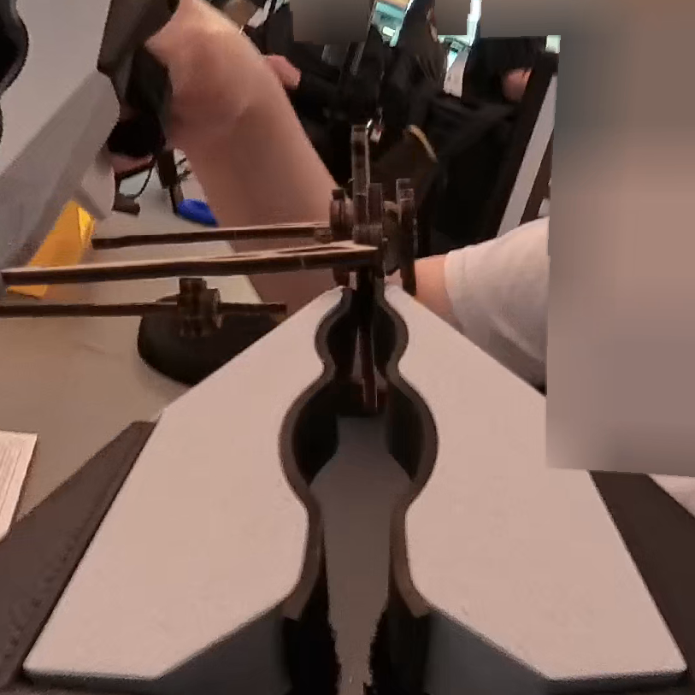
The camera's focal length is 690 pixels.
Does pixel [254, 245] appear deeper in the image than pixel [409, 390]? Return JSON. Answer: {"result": true}
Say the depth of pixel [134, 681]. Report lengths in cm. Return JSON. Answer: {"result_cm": 6.5}
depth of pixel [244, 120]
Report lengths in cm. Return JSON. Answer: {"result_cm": 30.3}
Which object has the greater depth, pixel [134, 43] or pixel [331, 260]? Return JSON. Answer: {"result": "pixel [134, 43]"}
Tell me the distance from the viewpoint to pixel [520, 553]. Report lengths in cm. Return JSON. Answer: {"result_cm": 7.5}
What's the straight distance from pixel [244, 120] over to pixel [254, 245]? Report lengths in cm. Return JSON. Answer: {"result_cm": 6.7}
